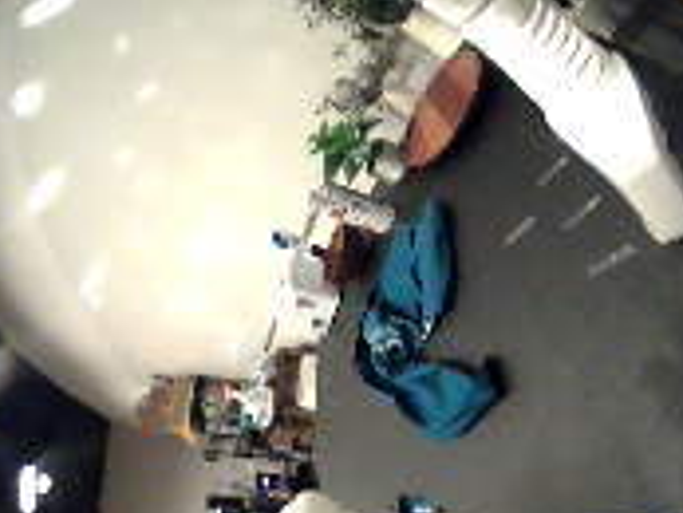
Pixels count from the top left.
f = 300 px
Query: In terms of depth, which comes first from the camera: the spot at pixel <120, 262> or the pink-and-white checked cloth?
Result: No pink-and-white checked cloth in view, so I can't say.
Query: Point to the teal cloth.
Result: <416, 325>
